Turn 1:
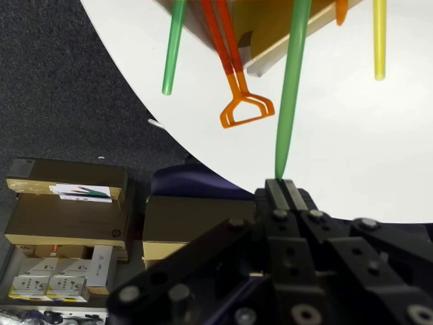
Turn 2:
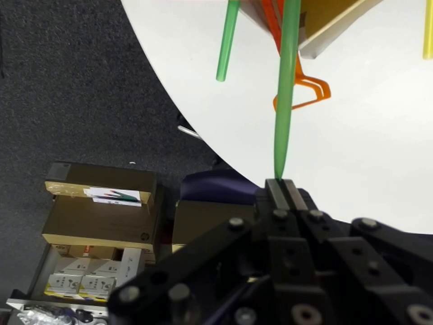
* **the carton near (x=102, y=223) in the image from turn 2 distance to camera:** 179.6 centimeters.
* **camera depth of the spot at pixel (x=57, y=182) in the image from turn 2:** 176.4 centimeters.
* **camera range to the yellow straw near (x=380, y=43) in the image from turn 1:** 32.8 centimeters.
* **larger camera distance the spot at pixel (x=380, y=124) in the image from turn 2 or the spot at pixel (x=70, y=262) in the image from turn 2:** The spot at pixel (x=70, y=262) in the image from turn 2.
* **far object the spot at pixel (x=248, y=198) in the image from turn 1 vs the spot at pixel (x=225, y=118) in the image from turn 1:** The spot at pixel (x=248, y=198) in the image from turn 1.
